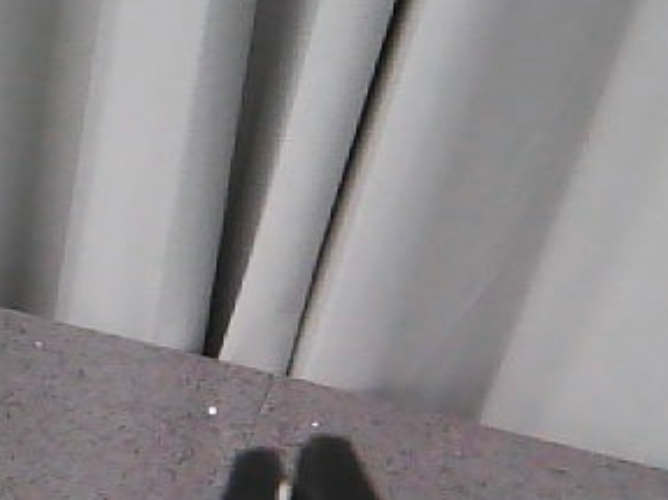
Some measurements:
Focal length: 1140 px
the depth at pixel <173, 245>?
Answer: Approx. 64.4 centimeters
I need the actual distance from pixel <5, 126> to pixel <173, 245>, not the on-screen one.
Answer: Approx. 11.8 centimeters
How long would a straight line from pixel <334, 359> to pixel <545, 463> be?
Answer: Approx. 13.1 centimeters
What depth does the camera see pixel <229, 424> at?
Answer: Approx. 61.9 centimeters
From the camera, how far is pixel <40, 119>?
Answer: Approx. 65.9 centimeters
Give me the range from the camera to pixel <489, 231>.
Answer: Approx. 65.1 centimeters
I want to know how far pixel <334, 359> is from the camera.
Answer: Approx. 66.7 centimeters
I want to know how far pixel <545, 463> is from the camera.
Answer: Approx. 64.6 centimeters
